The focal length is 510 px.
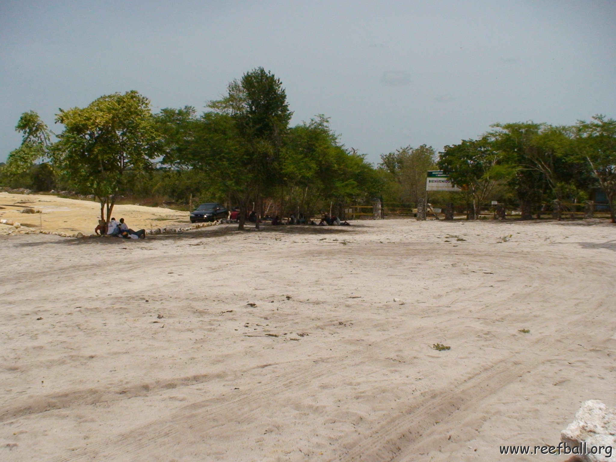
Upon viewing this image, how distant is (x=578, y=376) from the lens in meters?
5.45

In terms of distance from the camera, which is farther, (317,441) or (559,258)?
(559,258)

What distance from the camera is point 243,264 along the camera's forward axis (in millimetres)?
12703

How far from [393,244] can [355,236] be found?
5046 mm

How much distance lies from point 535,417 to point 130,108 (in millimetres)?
17318

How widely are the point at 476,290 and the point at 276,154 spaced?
57.1 ft

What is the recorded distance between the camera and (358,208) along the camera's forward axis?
41.7 metres

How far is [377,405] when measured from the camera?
189 inches

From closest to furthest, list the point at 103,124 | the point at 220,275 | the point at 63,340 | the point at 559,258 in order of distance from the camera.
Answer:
the point at 63,340 < the point at 220,275 < the point at 559,258 < the point at 103,124

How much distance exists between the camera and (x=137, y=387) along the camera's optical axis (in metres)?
5.17

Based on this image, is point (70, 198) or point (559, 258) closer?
point (559, 258)

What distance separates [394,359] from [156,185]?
4603cm

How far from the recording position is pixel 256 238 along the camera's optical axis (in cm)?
2098

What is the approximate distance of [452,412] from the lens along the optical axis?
468 cm

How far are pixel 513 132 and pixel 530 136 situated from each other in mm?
1141

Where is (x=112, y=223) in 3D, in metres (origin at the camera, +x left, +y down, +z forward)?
(7.45, -0.28, 19.30)

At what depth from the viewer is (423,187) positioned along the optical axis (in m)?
54.0

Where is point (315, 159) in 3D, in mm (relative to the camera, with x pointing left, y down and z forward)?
(-394, -3684, 25984)

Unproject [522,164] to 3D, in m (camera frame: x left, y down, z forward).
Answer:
(-14.70, -4.53, 34.75)

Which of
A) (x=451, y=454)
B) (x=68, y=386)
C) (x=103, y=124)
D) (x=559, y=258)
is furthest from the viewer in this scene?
(x=103, y=124)

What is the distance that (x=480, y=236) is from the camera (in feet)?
67.5

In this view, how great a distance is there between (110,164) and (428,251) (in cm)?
1182

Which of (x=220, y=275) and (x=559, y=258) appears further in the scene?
(x=559, y=258)
